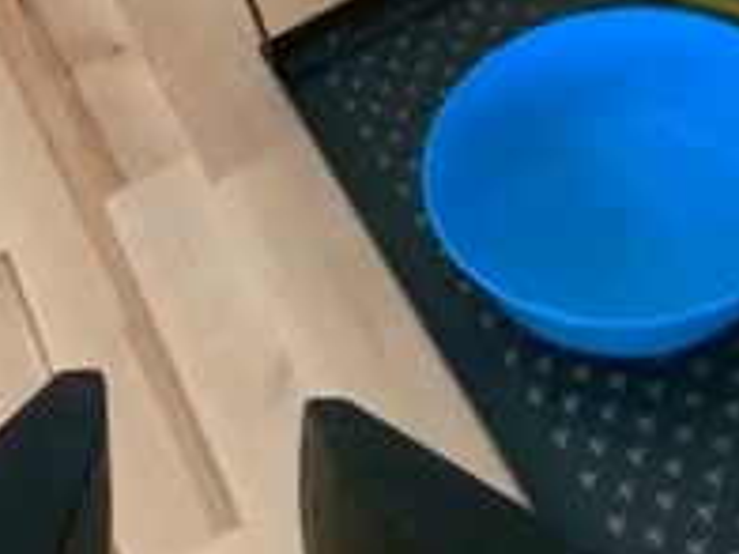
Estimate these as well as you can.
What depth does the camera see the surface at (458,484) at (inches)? Looks like 3.5 inches.
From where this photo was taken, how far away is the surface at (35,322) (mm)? The camera is 470 millimetres from the surface at (35,322).
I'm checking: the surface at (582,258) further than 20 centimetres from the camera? yep
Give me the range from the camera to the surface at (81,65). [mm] Estimated at 535 millimetres.
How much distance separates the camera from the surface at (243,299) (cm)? 45.9 centimetres from the camera.
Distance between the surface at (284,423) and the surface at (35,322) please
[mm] ~113 millimetres
